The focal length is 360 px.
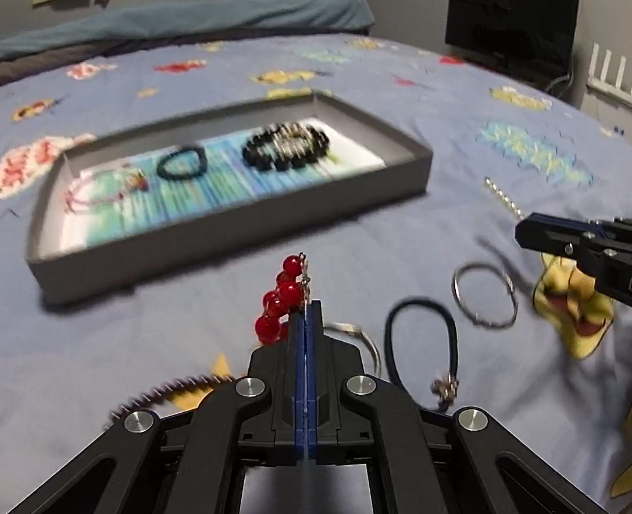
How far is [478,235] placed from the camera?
23.1 centimetres

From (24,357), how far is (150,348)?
0.08 m

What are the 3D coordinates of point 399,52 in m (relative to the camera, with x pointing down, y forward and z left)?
(-0.577, 0.883, -0.245)

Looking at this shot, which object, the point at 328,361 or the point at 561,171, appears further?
the point at 561,171

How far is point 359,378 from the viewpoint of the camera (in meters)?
0.08

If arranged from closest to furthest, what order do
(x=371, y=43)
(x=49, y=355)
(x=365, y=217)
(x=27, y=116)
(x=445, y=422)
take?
(x=445, y=422)
(x=49, y=355)
(x=365, y=217)
(x=27, y=116)
(x=371, y=43)

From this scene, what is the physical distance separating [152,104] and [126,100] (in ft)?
0.23

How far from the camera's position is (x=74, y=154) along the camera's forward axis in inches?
11.29

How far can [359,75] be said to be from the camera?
61.1 centimetres

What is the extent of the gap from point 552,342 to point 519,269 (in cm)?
5.6

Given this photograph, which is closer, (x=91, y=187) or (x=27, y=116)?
(x=91, y=187)

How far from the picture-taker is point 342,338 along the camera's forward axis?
17.3 centimetres

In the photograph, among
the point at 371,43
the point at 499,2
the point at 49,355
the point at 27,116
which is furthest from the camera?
the point at 499,2

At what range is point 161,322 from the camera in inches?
6.85

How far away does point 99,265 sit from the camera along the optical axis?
0.18 metres

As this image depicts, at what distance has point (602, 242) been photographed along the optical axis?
13.8cm

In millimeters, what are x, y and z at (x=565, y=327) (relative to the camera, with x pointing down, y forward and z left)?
(46, 177, -152)

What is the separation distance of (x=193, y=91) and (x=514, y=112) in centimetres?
54.3

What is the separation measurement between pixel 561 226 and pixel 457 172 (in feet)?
0.52

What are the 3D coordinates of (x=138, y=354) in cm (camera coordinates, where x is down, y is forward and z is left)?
(5.0, 15.7, 8.7)

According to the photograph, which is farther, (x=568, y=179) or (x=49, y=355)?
(x=568, y=179)

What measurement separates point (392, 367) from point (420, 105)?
43.3 centimetres

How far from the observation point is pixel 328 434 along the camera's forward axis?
72 millimetres
